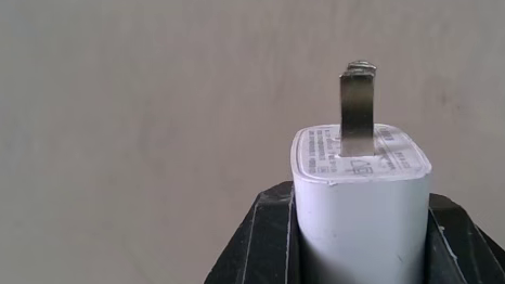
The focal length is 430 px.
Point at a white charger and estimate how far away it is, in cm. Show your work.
Position in the image: (360, 173)
Edges: (302, 235), (426, 224)
Span in pixels = √((426 - 302)² + (235 - 224)²) = 124 px
Physical span ≈ 2.1 cm
Distance from the camera = focal length · physical span / span in pixels = 430 · 2.1 / 124 = 7.3 cm
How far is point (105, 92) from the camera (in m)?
0.13
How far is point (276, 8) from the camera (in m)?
0.12
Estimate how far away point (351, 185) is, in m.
0.07
